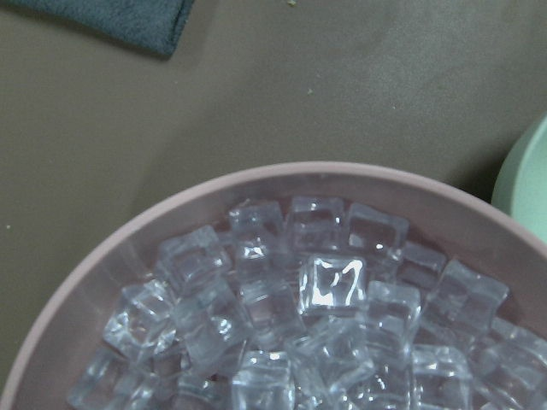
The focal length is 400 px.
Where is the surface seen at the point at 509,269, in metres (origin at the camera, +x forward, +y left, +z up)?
(0.135, -0.080, -0.022)

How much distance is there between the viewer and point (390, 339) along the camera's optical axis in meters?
0.153

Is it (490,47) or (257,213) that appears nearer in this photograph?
(257,213)

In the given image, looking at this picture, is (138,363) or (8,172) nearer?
(138,363)

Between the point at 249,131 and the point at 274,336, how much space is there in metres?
0.110

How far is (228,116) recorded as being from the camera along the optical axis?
8.47 inches

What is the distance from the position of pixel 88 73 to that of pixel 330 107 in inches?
5.28

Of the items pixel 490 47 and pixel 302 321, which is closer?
pixel 302 321

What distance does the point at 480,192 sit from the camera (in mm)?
211

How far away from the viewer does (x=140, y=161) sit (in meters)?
0.216

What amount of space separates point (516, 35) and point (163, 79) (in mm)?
192

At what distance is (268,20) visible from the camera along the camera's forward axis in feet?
0.706

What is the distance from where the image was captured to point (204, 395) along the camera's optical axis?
6.17 inches

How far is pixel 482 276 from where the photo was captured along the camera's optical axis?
147mm

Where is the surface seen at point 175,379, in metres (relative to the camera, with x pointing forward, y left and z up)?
(0.157, 0.039, -0.070)

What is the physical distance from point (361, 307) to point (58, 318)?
105mm

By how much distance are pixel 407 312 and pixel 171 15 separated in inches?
7.15

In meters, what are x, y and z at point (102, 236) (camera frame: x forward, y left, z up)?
(0.217, 0.095, -0.018)

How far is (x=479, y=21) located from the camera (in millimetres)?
212

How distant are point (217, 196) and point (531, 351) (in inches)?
4.86

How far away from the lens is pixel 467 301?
148 mm
